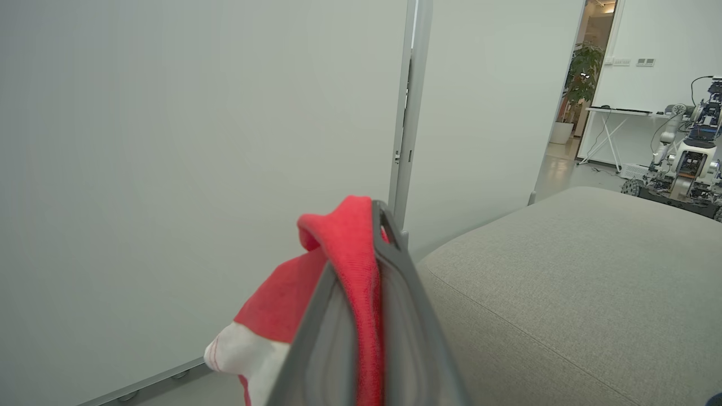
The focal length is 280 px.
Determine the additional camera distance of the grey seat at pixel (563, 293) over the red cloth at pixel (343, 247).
14.2 inches

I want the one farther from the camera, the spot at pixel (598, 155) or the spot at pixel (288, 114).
The spot at pixel (598, 155)

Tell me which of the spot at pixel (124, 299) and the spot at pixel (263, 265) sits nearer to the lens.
The spot at pixel (124, 299)

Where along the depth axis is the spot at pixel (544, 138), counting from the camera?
49.4 inches

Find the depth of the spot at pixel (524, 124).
43.6 inches

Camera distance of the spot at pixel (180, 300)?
20.5 inches

